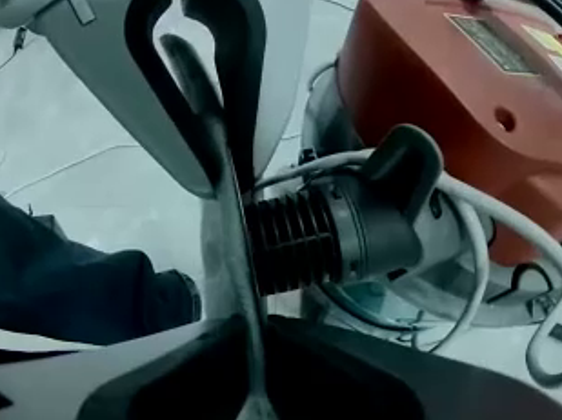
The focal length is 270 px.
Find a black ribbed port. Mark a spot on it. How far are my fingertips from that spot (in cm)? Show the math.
Where the fingertips would meet: at (242, 311), depth ≈ 10.7 cm
Black ribbed port: at (291, 230), depth ≈ 12.4 cm
Forward = object depth − fingertip depth = 12.4 − 10.7 = 1.7 cm
Right of the fingertips ≈ 2.2 cm
Down from the fingertips ≈ -3.1 cm
Total distance = √(forward² + right² + down²) = √(1.7² + 2.2² + (-3.1)²) = 4.2 cm
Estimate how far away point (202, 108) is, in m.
0.124
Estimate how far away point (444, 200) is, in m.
0.115
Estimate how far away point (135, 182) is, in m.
0.654
